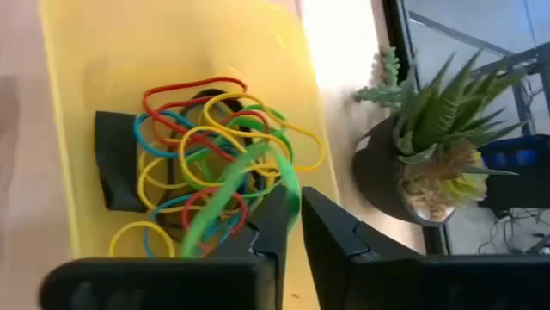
Would the hand remain short of the small potted plant at (421,172) following a 5 cm forward move along its axis? (yes/no)

yes

Does the hand have to go higher or lower in its camera image to point at the yellow translucent bin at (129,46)?

up

Approach-axis distance from fingertips to the yellow translucent bin, please.

9.1 cm

By how much, and which way, is the yellow translucent bin off to the side of the gripper?

left 10.2 cm

